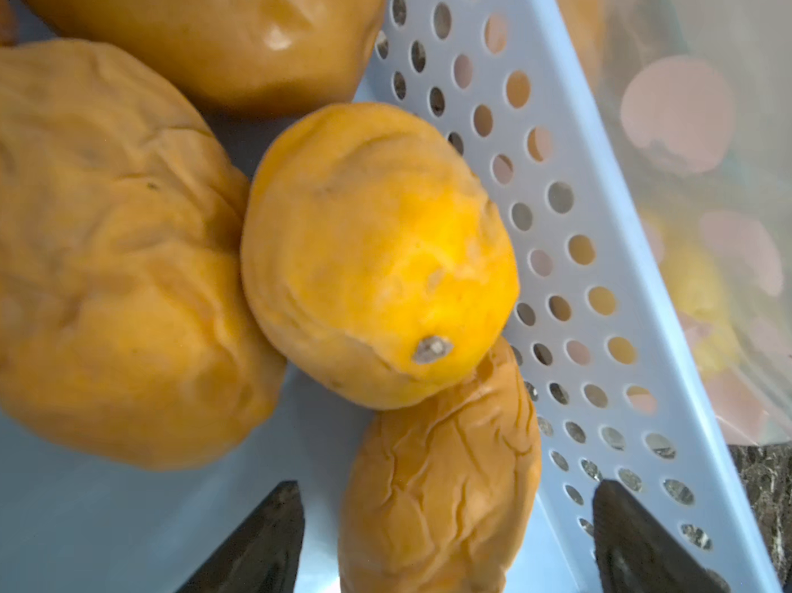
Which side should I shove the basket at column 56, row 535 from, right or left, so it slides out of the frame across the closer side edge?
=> right
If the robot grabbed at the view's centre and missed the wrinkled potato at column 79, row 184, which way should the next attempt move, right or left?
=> left
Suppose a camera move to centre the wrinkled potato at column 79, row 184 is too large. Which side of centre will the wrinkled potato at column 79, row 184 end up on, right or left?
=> right
